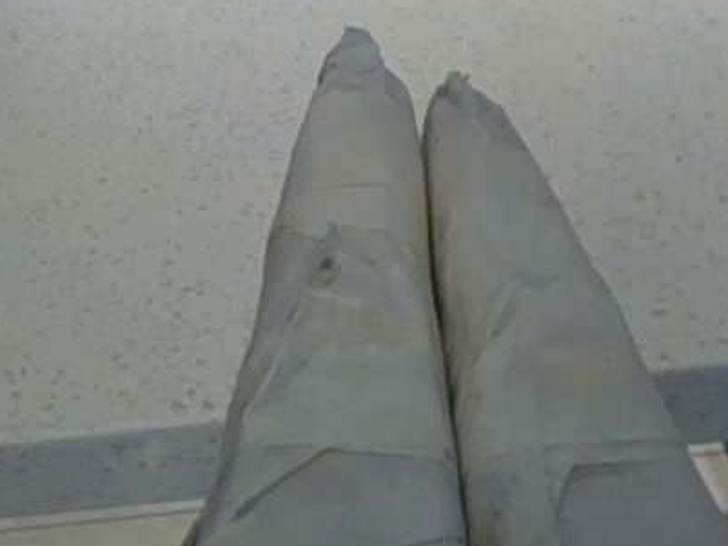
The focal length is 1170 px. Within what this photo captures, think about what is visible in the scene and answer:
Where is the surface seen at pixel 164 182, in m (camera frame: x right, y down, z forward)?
(-0.076, -0.034, 0.433)

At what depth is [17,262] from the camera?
16.07 inches

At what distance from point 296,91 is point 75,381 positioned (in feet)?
0.526

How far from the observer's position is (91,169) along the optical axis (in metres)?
0.441

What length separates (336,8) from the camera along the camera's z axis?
1.670 feet

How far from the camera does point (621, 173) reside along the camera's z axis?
0.414 meters

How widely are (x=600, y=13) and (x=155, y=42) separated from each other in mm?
192

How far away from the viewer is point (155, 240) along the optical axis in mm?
412

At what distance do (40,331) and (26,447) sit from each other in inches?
1.88

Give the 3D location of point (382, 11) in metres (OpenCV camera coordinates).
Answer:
(0.007, -0.115, 0.503)

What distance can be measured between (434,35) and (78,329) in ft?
0.655

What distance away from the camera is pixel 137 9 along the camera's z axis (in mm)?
523

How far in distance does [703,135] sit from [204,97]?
19.6cm

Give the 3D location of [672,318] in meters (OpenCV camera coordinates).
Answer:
(0.094, 0.014, 0.362)

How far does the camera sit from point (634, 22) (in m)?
0.482

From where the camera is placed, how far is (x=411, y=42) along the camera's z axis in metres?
0.484

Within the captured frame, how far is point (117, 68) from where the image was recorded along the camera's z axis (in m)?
0.491
